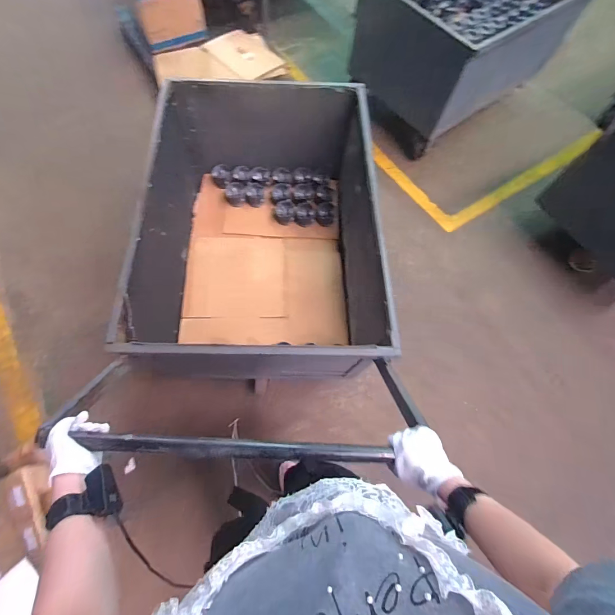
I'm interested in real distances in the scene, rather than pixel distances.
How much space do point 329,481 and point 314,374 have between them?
37.75 inches

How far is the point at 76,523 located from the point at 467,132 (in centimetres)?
233.8

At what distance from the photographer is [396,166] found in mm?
2080

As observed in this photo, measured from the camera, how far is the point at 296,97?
1471 mm

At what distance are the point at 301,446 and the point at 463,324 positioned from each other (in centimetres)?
142.5

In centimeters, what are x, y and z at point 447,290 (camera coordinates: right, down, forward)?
(76.3, -9.6, 181.5)

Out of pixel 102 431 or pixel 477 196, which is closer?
pixel 102 431

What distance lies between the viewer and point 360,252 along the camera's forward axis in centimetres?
132.0

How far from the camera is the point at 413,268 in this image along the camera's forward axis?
1.869m

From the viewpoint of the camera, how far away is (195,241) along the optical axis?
1517 mm

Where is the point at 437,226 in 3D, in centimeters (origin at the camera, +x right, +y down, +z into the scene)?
(72.4, -45.5, 185.6)

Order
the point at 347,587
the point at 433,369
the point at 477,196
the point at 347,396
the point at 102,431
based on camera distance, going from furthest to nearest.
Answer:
the point at 477,196, the point at 433,369, the point at 347,396, the point at 102,431, the point at 347,587

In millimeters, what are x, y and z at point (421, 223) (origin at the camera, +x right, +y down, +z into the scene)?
(641, -474, 1868)

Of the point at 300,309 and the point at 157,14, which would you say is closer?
the point at 300,309

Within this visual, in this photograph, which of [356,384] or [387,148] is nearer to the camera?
[356,384]

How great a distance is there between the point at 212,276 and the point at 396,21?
5.431 feet

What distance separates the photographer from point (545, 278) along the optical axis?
6.074 feet

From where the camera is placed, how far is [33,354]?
145.0 cm

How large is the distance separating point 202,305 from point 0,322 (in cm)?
103.4

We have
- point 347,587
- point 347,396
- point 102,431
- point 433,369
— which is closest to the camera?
point 347,587

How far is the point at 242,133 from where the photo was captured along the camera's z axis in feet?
5.118

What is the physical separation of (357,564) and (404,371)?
1.695m

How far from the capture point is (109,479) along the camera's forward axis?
47.5 cm
